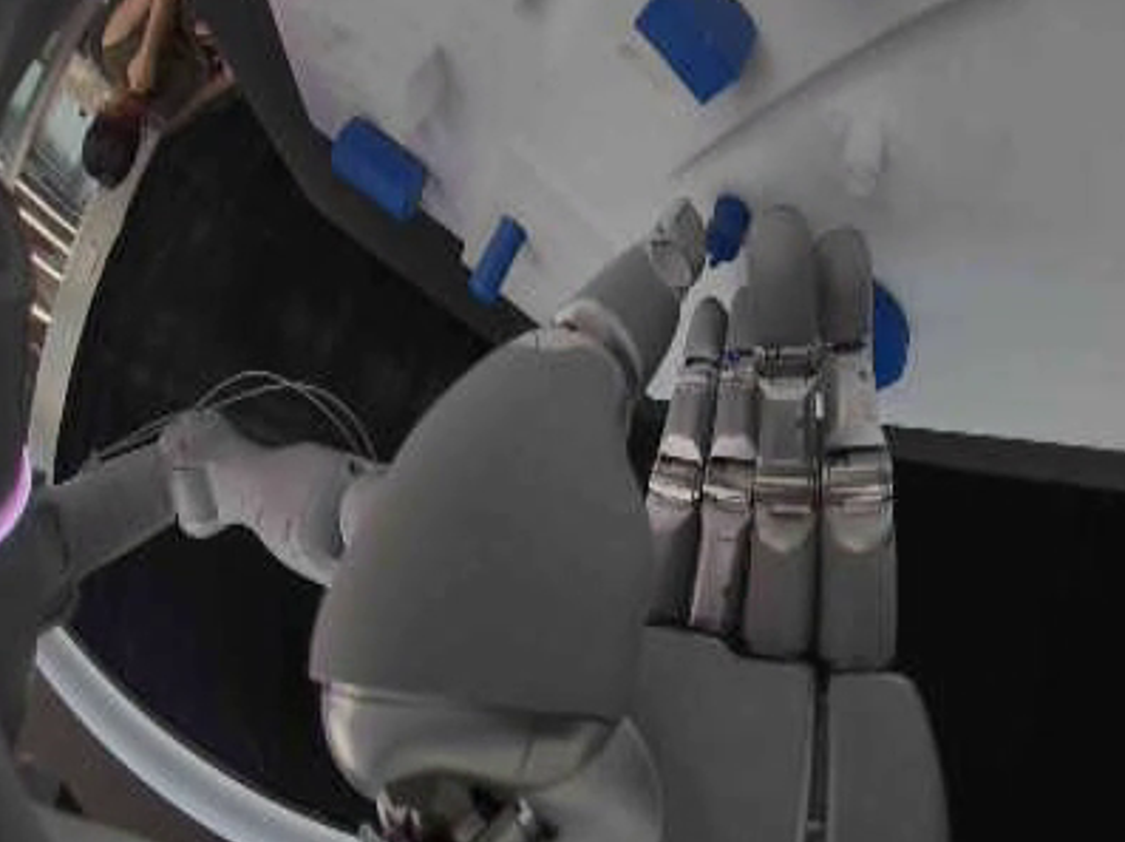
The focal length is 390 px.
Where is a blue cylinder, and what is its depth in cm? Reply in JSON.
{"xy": [364, 157], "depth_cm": 18.4}
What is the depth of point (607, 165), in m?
0.139
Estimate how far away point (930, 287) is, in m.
0.100
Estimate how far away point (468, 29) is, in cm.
10.8
